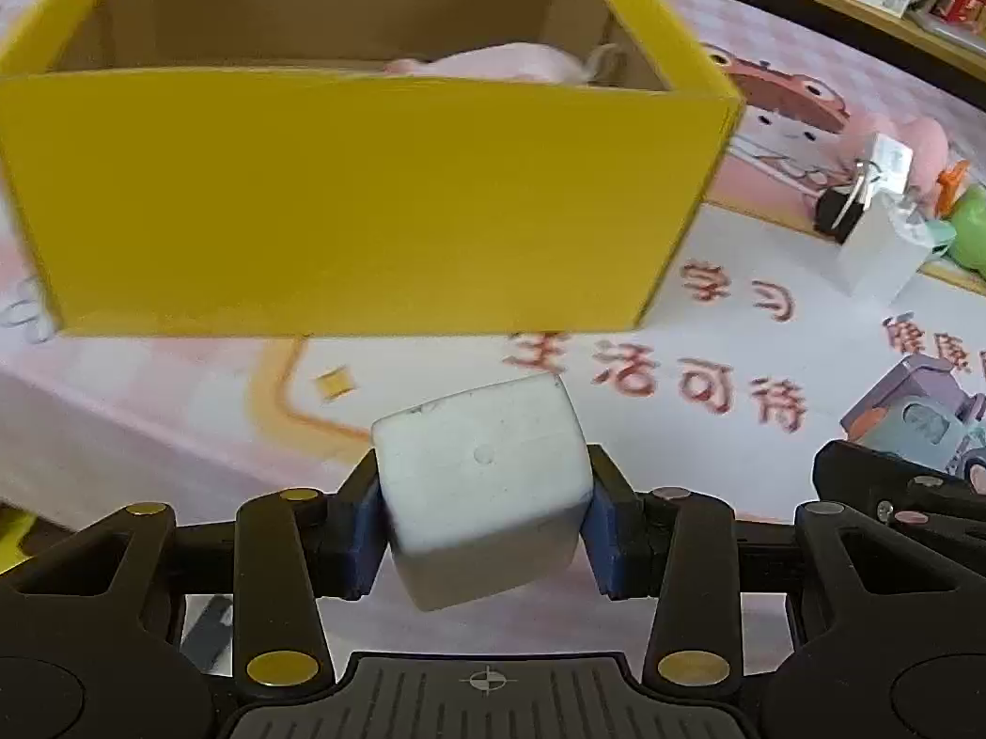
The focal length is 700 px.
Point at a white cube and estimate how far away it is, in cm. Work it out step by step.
Pixel: (485, 506)
Endpoints: (389, 517), (589, 463)
Span in pixels = √((589 - 389)² + (517 - 463)²) = 207 px
True span ≈ 3.7 cm
Depth = focal length · true span / span in pixels = 700 · 3.7 / 207 = 12.5 cm
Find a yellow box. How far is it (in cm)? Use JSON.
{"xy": [349, 200], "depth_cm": 21.6}
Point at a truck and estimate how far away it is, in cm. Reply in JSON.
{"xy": [931, 426], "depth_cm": 16.1}
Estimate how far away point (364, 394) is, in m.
0.253
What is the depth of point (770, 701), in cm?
5.3
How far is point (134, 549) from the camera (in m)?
0.079
